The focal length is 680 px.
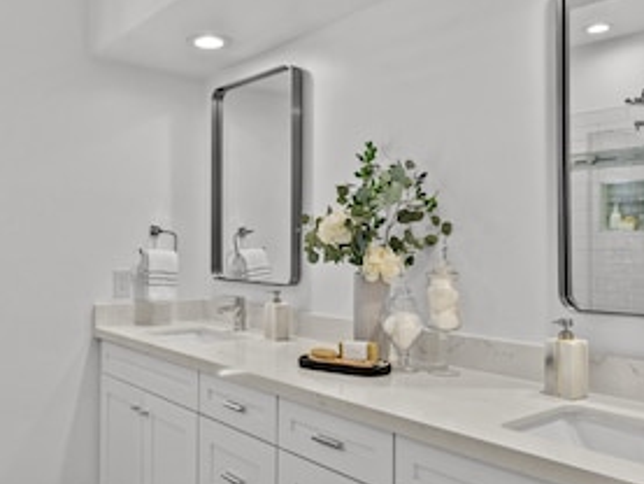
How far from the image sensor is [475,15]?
209 centimetres

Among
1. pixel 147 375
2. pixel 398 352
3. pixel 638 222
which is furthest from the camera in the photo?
pixel 147 375

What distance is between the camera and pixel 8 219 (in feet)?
8.59

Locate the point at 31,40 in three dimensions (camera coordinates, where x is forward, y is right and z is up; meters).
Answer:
(2.71, -1.19, 0.82)

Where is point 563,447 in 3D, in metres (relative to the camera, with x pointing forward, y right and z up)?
(1.30, 0.44, -0.38)

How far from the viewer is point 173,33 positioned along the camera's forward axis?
2597 mm

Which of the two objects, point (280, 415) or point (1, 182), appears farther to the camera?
point (1, 182)

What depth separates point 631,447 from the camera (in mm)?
1541

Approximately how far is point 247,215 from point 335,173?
0.55 m

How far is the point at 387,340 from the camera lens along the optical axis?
221 centimetres

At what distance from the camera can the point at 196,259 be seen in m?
3.19

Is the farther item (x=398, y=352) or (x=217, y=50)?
(x=217, y=50)

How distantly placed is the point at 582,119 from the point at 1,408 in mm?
2314

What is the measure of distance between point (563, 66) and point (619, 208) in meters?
0.40

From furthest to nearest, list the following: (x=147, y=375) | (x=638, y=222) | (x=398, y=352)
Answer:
(x=147, y=375) → (x=398, y=352) → (x=638, y=222)

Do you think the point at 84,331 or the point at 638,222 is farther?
the point at 84,331

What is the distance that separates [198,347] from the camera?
7.84 feet

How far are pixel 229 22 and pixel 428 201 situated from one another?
102 centimetres

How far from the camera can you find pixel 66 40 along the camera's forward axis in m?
2.80

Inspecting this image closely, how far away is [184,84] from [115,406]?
1512 millimetres

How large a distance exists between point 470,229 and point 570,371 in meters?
0.55

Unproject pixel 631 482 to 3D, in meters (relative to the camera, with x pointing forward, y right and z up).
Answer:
(1.13, 0.49, -0.39)

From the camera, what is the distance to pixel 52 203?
275 centimetres
